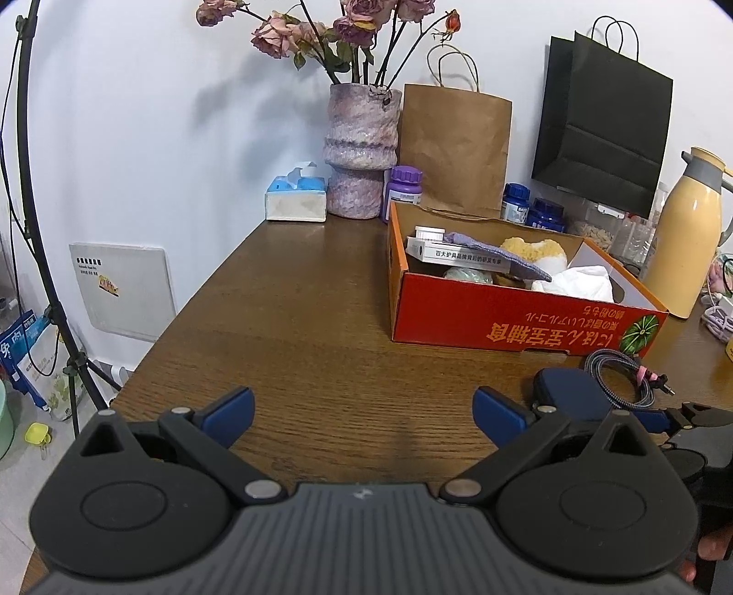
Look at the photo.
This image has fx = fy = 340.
> The spot at 136,70 and the dark blue case at 568,394: which one is nearer to the camera?
the dark blue case at 568,394
> From where this photo was taken, how far away is the spot at 218,87?
22.5 in
> Which is at less depth: the spot at 594,110 or the spot at 591,402?
the spot at 591,402
> Looking at this photo, what's the depth of the spot at 166,458?
3.2 in
> Is the spot at 270,135 in excess of 60 in from the lens? Answer yes or no.
no
